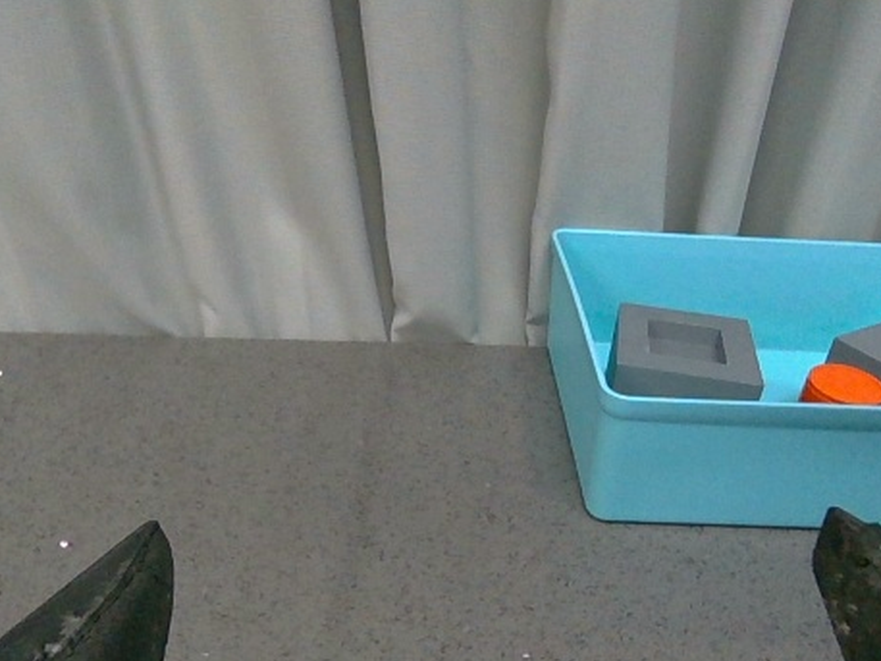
The side-to-side move that centers the gripper on the box near (774, 459) is 204 mm right.
The box near (774, 459) lies at roughly 452 mm from the camera.
